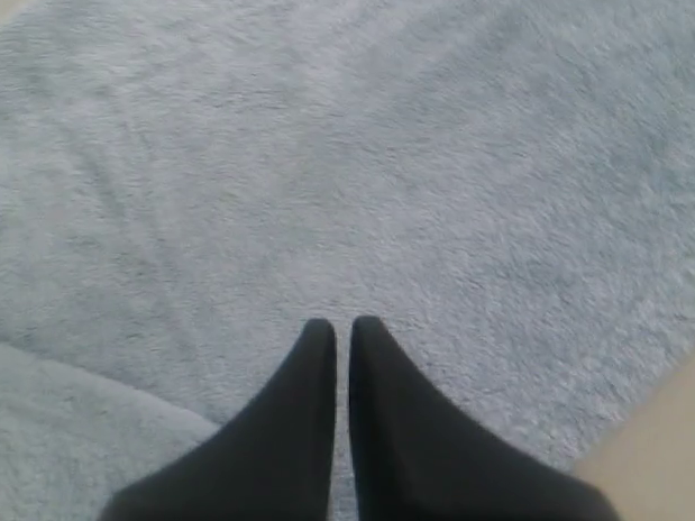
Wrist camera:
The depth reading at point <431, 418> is 8 cm.
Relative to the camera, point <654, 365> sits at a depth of 19 cm.
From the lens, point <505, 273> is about 21 cm away.
